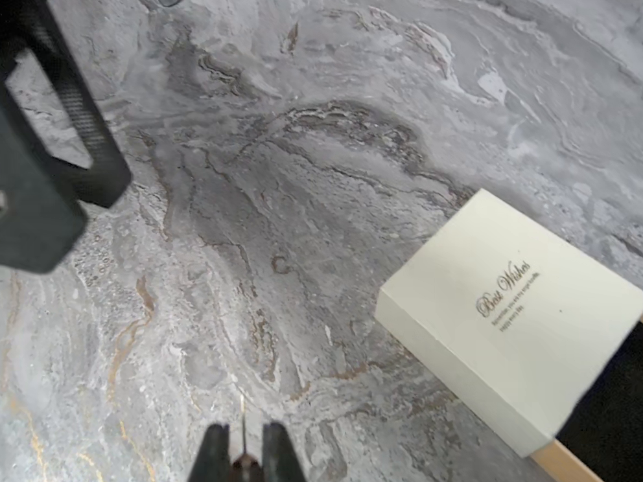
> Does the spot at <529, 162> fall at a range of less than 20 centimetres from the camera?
No
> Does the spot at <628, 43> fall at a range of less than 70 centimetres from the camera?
Yes
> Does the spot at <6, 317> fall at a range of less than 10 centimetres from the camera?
No
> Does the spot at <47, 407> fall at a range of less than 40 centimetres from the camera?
Yes
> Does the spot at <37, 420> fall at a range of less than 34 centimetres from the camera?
Yes
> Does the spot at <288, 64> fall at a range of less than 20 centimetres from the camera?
No
